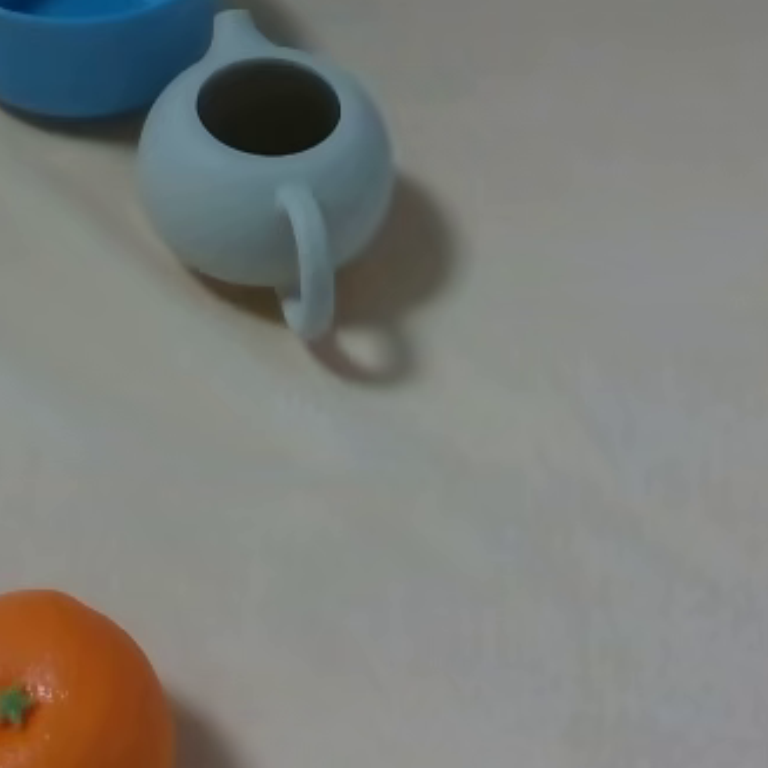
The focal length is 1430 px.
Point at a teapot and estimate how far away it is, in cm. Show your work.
Position in the image: (261, 167)
Edge pixels: (158, 101), (373, 236)
Size in pixels = √((373 − 158)² + (236 − 101)²) = 254 px
Physical size ≈ 8.6 cm
Depth = focal length × physical size ÷ size in pixels = 1430 × 8.6 ÷ 254 = 48.4 cm
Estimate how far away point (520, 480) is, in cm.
45.4
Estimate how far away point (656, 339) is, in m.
0.49
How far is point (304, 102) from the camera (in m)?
0.49
